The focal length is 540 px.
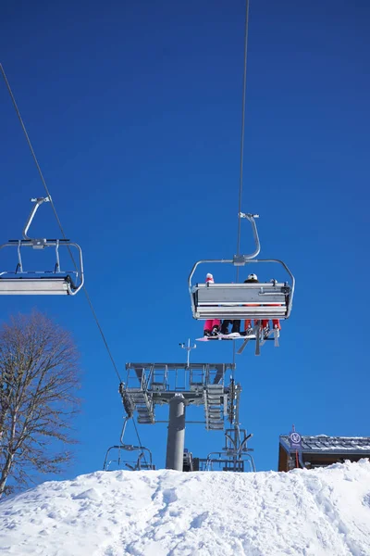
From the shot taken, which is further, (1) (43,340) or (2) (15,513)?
(1) (43,340)

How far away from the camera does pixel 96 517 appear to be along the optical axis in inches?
284

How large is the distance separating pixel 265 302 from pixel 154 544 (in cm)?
340

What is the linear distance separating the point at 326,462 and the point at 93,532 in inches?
743

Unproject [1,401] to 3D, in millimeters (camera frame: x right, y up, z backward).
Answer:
(-5324, -3580, -15789)

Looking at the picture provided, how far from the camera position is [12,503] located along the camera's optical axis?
8.03 m

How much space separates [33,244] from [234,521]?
4662mm

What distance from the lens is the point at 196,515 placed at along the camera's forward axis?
7359 mm

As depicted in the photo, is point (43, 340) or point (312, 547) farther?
point (43, 340)

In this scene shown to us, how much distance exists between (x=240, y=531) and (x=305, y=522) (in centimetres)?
94

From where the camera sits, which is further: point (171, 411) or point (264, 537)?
point (171, 411)

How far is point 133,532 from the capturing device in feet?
22.8

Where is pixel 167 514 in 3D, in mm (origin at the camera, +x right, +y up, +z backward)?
(-231, -3196, -7363)

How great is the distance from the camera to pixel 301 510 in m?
7.59

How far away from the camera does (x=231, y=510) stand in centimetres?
755

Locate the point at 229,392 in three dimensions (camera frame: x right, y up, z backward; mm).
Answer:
(1640, -4176, -19906)

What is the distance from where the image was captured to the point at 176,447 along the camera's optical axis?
18.3 meters

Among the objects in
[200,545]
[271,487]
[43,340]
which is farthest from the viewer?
[43,340]

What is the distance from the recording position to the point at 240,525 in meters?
7.12

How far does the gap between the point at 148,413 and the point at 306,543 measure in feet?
46.1

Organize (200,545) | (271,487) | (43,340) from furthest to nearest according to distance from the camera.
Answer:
(43,340) → (271,487) → (200,545)

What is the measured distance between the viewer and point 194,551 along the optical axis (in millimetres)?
6449

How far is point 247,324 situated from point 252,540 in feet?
14.7
